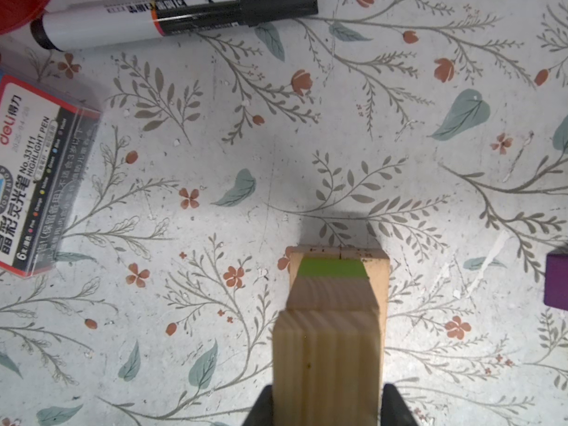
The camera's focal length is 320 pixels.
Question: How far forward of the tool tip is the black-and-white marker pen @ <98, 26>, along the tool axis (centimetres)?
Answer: around 12.3 centimetres

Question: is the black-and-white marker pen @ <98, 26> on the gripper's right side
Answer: nope

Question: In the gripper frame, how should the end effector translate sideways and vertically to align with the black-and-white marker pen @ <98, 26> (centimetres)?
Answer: 11.3 centimetres to the left; 10.0 centimetres up

